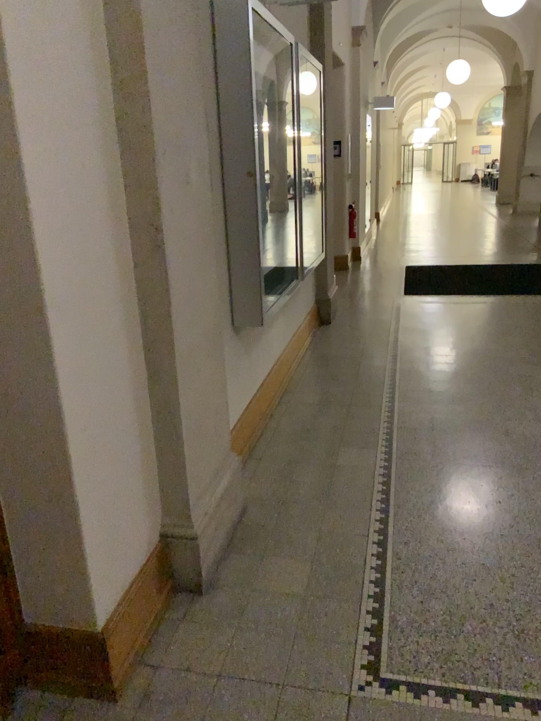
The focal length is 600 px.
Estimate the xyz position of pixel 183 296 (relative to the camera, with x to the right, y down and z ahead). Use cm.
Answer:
(-30, -20, 208)

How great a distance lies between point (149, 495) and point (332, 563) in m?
0.77

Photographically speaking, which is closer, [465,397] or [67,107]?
[67,107]

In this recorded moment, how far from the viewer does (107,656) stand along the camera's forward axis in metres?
1.78

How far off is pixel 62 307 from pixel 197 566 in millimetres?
1145

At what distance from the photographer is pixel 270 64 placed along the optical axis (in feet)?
11.3

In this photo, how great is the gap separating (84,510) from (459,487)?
1.82 meters

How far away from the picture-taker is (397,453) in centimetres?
317

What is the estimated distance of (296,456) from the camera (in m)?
3.20

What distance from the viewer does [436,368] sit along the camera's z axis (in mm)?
4379

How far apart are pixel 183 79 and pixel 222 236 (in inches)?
33.3

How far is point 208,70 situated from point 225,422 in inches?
58.8

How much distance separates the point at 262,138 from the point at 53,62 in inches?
78.6

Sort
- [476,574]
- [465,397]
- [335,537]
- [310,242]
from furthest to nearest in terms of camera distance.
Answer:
1. [310,242]
2. [465,397]
3. [335,537]
4. [476,574]

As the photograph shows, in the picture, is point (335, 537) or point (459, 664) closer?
point (459, 664)

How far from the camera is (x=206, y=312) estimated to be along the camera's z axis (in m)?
2.28

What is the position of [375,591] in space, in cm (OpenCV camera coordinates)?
(38, 87, 218)

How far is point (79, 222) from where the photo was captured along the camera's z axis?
1.60m

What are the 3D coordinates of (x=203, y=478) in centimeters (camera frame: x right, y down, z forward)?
(-25, 48, 231)

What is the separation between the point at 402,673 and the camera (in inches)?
71.6

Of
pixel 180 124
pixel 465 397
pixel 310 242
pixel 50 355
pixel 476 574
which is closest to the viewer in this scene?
pixel 50 355

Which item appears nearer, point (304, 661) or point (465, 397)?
point (304, 661)

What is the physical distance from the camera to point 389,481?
2904mm
